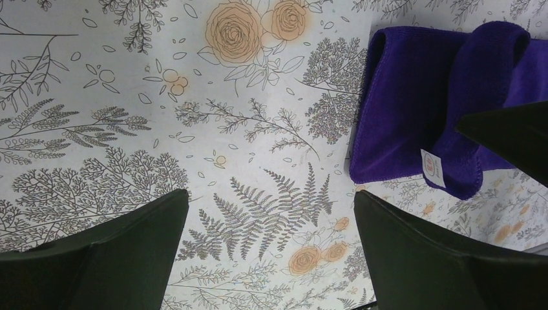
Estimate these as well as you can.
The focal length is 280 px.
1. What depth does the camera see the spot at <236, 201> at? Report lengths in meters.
0.241
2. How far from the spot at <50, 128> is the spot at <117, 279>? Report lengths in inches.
5.3
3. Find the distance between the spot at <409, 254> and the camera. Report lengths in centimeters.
8.8
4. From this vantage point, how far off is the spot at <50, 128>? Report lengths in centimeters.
16.7
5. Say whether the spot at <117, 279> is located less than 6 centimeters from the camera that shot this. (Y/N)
N
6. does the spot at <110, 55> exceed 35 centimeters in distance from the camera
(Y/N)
N
